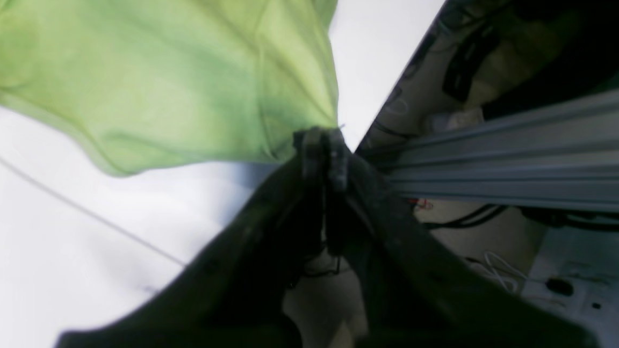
**Question:** Point [439, 75] vs point [126, 264]: how much deeper into the scene is the first?
**Answer:** By about 90.8 cm.

